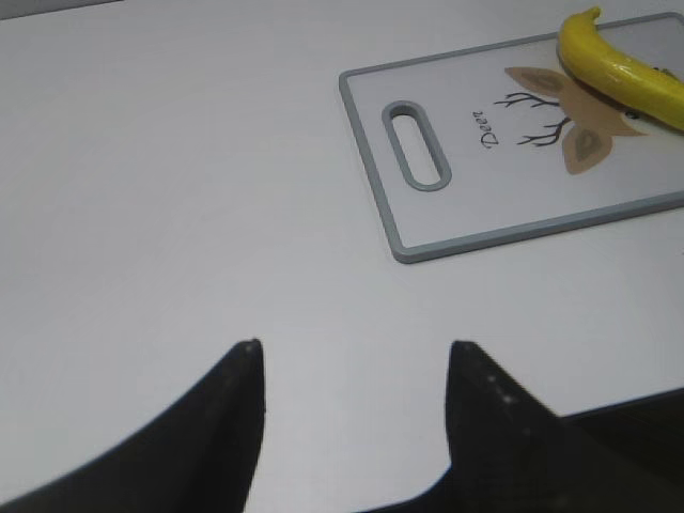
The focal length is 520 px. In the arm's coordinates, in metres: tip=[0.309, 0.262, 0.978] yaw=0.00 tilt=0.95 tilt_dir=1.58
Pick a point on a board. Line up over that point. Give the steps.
Board: pixel (428, 241)
Where the gripper would land: (351, 512)
Offset right in the picture ≈ 0.058 m
Offset up in the picture ≈ 0.184 m
Picture right, in the arm's axes = (cos(yaw), sin(yaw)) = (cos(0.00), sin(0.00)) = (1.000, 0.000)
Picture up, in the arm's axes = (-sin(yaw), cos(yaw)) = (0.000, 1.000)
Move = offset right · picture right + offset up · picture up = 0.058 · (1.000, 0.000) + 0.184 · (0.000, 1.000) = (0.058, 0.184) m
New position = tip + move = (0.309, 0.262) + (0.058, 0.184) = (0.367, 0.446) m
Distance to move = √(0.058² + 0.184²) = 0.193 m
Lined up to begin with (within 0.02 m)? 0.193 ≥ 0.02, so no
